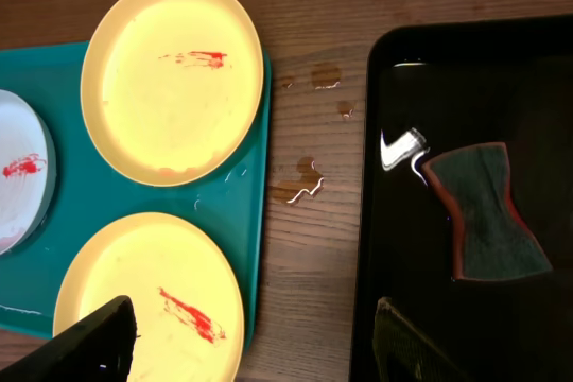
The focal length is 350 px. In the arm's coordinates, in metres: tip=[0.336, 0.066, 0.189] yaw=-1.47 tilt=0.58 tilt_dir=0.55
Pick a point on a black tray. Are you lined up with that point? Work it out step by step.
Black tray: at (553, 308)
Spot straight below the gripper: (319, 252)
Error right in the picture ~ 0.156 m
Error up in the picture ~ -0.033 m
Picture right, in the arm's axes = (cos(yaw), sin(yaw)) = (cos(-1.47), sin(-1.47)) = (0.101, -0.995)
Picture up, in the arm's axes = (-sin(yaw), cos(yaw)) = (0.995, 0.101)
Move = error right * picture right + error up * picture up = 0.156 * (0.101, -0.995) + (-0.033) * (0.995, 0.101) = (-0.017, -0.159) m
New position = tip + move = (0.336, 0.066) + (-0.017, -0.159) = (0.319, -0.093) m
Length of the move = sqrt((-0.017)**2 + (-0.159)**2) = 0.160 m
Lined up (within 0.02 m)? 0.160 >= 0.02, so no
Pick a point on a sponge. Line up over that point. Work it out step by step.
Sponge: at (486, 212)
Spot straight below the gripper: (319, 252)
Error right in the picture ~ 0.111 m
Error up in the picture ~ 0.031 m
Picture right, in the arm's axes = (cos(yaw), sin(yaw)) = (cos(-1.47), sin(-1.47)) = (0.101, -0.995)
Picture up, in the arm's axes = (-sin(yaw), cos(yaw)) = (0.995, 0.101)
Move = error right * picture right + error up * picture up = 0.111 * (0.101, -0.995) + 0.031 * (0.995, 0.101) = (0.042, -0.107) m
New position = tip + move = (0.336, 0.066) + (0.042, -0.107) = (0.378, -0.041) m
Length of the move = sqrt(0.042**2 + (-0.107)**2) = 0.115 m
Lined up already (within 0.02 m)? 0.115 >= 0.02, so no
